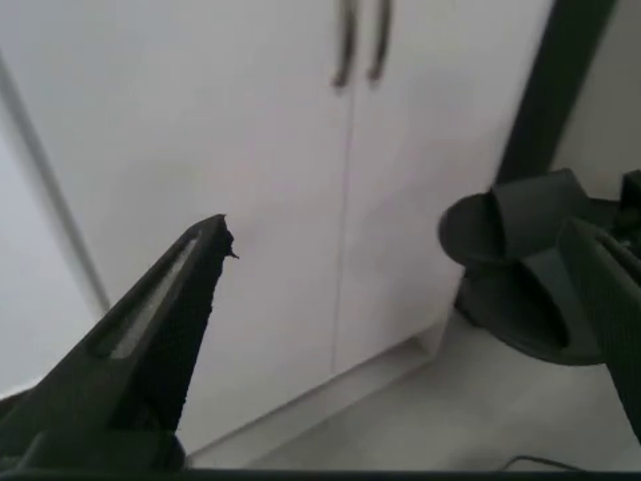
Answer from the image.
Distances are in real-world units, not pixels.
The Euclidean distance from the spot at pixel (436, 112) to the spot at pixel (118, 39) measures two hundred fifty-seven millimetres.
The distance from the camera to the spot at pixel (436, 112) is three hundred eighty-three millimetres.
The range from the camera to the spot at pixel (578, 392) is seven hundred forty-seven millimetres.
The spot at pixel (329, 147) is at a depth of three hundred thirty-nine millimetres.
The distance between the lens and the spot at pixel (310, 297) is four hundred thirty-four millimetres.
